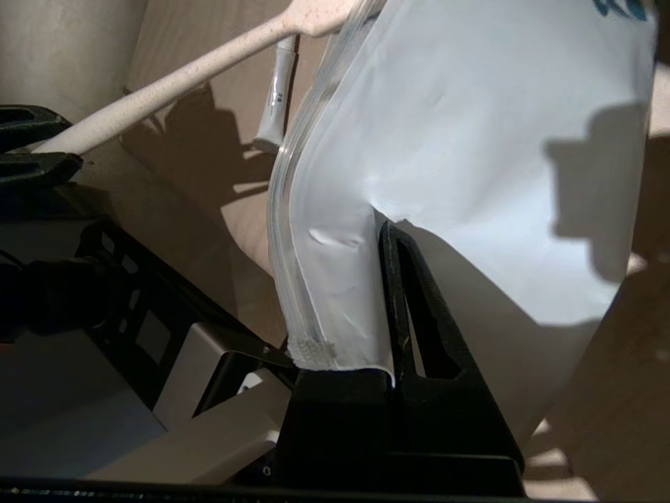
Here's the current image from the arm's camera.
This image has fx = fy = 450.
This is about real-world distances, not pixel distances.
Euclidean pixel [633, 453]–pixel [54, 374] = 110 cm
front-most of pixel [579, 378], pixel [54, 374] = pixel [579, 378]
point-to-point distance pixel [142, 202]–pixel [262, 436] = 139 cm
